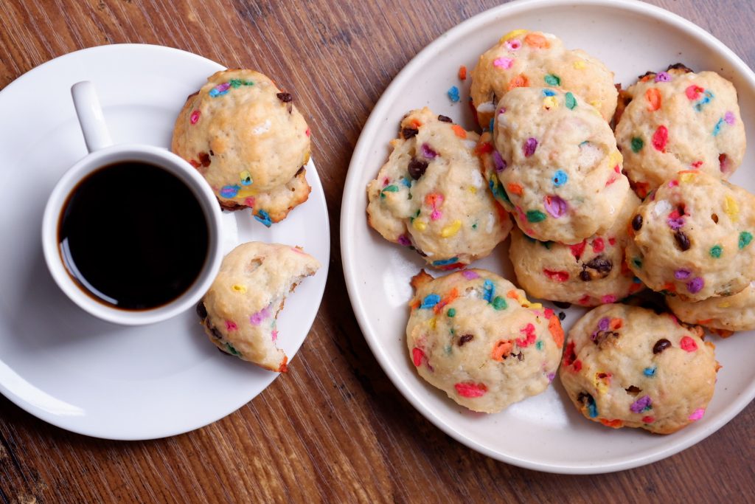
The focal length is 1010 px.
Kindly provide the distance between the cup handle at (90,116) and the white coffee cup at (107,159). I need it in centimetres.
Answer: 1.8 cm
what is distance of the black coffee to the camera
a: 41.2 cm b: 10.4 cm c: 20.7 cm
Answer: a
So is the cup handle further from the camera than 77 cm, would you say?
a: Yes b: No
Answer: b
Check the photo: how much farther is the surface at (653,430) than the white coffee cup at (107,159)?
a: 4.1 cm b: 7.6 cm c: 14.2 cm d: 26.6 cm
Answer: b
How much distance separates the camera from the espresso cup at (146,213)?
a: 41.1 cm b: 28.0 cm
Answer: a
